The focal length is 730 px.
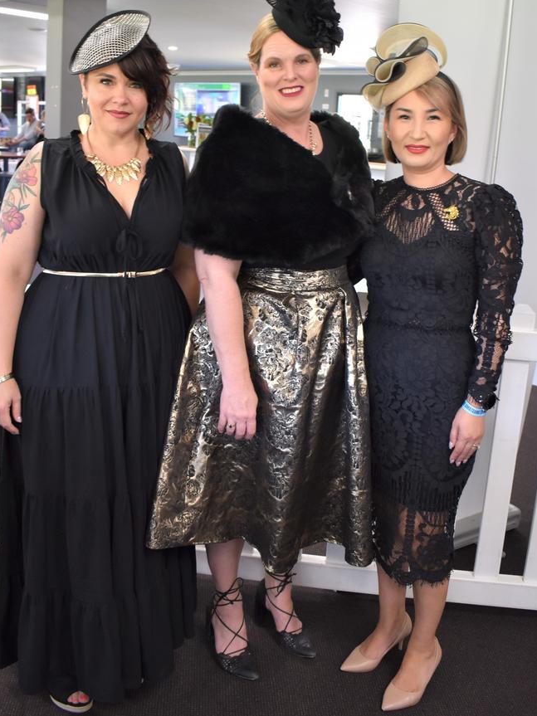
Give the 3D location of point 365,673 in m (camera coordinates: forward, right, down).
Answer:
(1.93, 0.26, 0.83)

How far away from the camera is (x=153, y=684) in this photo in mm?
1850

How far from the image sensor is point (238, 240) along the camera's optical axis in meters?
1.49

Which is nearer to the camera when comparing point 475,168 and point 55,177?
point 55,177

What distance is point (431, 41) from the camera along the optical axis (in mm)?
1555

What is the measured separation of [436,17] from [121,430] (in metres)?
1.48

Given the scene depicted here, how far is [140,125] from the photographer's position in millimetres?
1616

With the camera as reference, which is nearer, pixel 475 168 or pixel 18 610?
pixel 18 610

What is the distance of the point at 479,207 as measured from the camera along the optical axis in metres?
1.51

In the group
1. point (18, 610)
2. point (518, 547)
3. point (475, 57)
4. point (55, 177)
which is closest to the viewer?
point (55, 177)

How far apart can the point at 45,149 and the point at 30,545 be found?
847mm

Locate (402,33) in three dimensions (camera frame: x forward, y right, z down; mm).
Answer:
(1598, 293, -711)

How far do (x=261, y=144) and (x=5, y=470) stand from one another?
3.00ft

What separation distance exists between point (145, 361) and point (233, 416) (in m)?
0.23

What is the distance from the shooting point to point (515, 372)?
2.02 metres

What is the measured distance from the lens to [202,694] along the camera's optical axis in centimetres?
182

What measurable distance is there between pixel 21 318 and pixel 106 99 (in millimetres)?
496

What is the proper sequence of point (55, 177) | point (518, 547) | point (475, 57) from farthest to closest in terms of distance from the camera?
1. point (518, 547)
2. point (475, 57)
3. point (55, 177)

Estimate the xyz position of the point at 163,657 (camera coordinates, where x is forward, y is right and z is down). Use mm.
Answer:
(1711, -246, 703)

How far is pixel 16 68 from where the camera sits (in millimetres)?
18993

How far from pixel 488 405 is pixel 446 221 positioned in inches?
15.9

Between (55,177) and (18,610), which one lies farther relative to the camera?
(18,610)

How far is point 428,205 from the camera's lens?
1559mm
